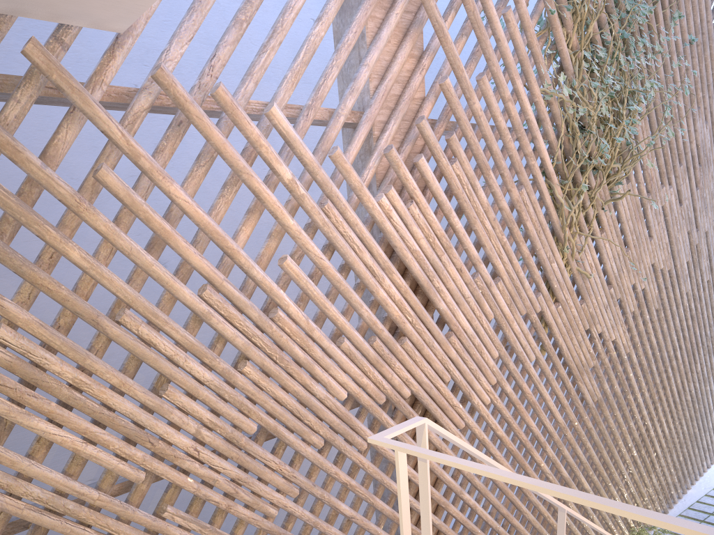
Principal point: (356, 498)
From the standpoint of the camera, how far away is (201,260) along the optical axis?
124 centimetres

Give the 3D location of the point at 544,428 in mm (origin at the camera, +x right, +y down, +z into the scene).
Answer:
(910, -335, 2779)

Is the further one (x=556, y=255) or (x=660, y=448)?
(x=660, y=448)

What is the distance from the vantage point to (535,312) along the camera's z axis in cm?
233

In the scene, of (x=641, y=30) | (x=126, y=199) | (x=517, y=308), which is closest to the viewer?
(x=126, y=199)

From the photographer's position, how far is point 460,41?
1.76 metres

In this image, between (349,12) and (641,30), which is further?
(641,30)

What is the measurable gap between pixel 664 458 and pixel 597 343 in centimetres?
176

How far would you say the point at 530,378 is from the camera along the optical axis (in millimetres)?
2463

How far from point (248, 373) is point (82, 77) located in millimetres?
1915

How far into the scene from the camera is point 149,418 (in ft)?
4.07

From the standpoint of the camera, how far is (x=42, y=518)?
1.12 m

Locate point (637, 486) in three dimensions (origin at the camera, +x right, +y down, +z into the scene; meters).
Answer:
(1.88, -0.08, 3.84)

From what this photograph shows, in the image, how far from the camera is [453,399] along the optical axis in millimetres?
2044

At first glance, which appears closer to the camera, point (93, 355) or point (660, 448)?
point (93, 355)

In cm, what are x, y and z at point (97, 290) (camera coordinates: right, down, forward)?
(-117, -94, 259)

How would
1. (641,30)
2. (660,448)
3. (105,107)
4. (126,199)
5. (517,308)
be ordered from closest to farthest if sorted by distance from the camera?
(126,199) < (105,107) < (517,308) < (641,30) < (660,448)

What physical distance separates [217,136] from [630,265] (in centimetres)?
244

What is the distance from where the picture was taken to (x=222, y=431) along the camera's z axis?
4.54ft

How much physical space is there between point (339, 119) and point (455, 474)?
50.1 inches

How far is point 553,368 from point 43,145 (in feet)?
7.79

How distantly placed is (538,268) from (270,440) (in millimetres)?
1734

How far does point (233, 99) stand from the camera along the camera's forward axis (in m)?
1.22
